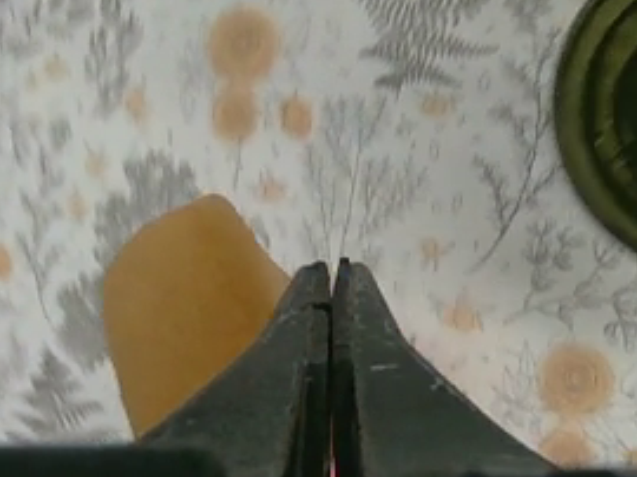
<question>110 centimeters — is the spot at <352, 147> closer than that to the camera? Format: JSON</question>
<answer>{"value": true}</answer>
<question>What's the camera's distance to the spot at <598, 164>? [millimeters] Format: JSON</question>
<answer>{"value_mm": 289}</answer>
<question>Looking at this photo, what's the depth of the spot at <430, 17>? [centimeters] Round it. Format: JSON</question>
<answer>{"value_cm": 50}</answer>
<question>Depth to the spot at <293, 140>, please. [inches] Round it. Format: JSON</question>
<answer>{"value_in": 21}</answer>
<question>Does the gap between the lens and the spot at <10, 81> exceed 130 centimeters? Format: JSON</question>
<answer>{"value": false}</answer>
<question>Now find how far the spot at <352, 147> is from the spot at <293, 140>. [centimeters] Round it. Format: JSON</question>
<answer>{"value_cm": 4}</answer>
